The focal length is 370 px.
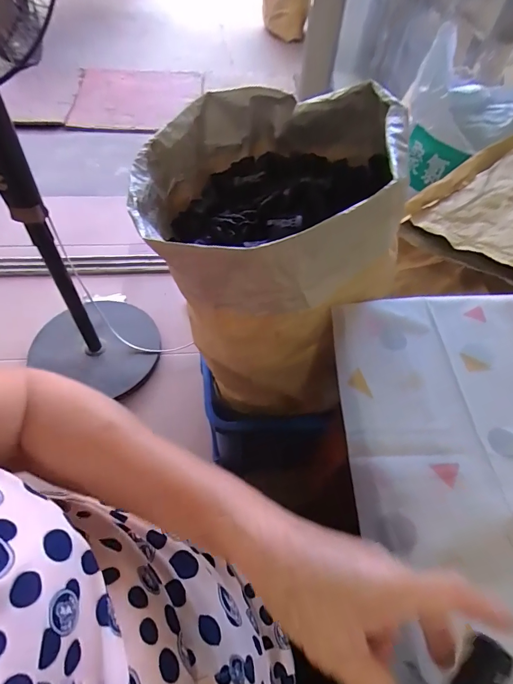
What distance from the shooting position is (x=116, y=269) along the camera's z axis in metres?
1.234

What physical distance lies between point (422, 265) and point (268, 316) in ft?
1.806

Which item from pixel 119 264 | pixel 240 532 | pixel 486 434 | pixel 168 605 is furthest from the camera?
pixel 119 264

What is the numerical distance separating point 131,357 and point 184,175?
637mm

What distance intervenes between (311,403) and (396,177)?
388 millimetres

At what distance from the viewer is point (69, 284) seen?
863 millimetres

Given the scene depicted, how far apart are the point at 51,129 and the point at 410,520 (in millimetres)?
2215

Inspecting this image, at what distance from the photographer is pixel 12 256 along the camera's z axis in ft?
4.042

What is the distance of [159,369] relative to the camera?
106.0cm

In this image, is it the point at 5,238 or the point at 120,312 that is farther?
the point at 5,238

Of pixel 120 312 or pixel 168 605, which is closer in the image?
pixel 168 605

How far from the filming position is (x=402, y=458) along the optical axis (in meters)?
0.349

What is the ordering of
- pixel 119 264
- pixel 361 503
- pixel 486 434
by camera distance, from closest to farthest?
1. pixel 361 503
2. pixel 486 434
3. pixel 119 264

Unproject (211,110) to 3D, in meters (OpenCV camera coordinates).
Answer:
(-0.061, -0.314, 0.496)

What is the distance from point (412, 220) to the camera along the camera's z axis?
0.618 meters

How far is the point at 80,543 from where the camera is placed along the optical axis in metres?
0.227

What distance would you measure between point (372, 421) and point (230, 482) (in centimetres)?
18.4

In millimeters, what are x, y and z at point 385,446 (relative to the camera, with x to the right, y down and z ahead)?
(125, 101, 355)

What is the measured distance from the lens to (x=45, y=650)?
0.179 metres

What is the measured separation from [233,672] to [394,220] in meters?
0.409

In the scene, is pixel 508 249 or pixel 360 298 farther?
pixel 508 249

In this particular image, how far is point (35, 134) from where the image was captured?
1.748 metres

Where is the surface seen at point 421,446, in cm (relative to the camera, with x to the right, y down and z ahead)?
(16.0, 10.1, 35.5)
